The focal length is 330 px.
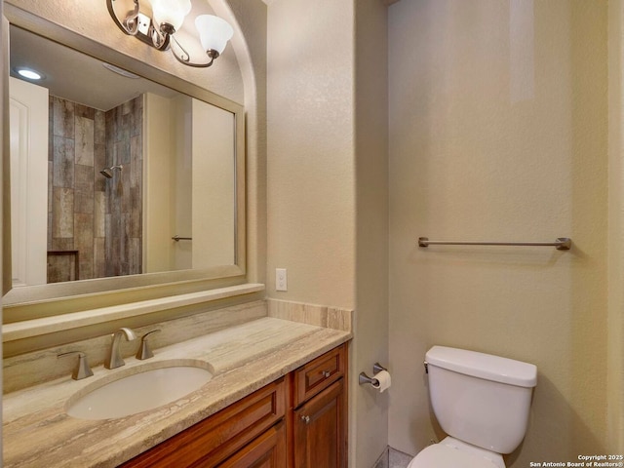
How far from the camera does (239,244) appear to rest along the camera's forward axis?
177 cm

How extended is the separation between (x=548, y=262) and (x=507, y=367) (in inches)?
19.8

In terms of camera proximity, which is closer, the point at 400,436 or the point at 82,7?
the point at 82,7

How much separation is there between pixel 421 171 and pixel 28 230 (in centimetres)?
172

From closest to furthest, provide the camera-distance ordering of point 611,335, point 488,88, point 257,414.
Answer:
1. point 257,414
2. point 611,335
3. point 488,88

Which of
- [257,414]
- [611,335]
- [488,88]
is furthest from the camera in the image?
[488,88]

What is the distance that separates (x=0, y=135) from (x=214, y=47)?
114cm

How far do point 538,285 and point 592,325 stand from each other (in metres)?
0.24

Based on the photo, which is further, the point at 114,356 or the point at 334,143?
the point at 334,143

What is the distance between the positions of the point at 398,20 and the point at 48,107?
1763 mm

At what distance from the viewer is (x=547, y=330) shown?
58.5 inches

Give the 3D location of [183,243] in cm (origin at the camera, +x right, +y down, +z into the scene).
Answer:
(-60, 4, 154)

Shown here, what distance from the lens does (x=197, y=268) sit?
1.58 metres

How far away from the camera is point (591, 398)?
4.61ft

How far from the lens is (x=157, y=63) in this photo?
4.63 feet

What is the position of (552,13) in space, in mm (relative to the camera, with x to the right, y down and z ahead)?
(1079, -992, 1477)

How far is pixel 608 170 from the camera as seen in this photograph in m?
1.37

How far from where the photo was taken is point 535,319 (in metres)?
1.51

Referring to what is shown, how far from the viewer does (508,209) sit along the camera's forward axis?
157 cm

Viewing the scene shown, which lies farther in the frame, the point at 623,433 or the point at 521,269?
the point at 521,269

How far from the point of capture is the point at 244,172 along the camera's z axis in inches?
71.1

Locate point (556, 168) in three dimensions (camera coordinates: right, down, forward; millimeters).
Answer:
(1091, -294, 1469)

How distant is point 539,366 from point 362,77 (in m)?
1.59
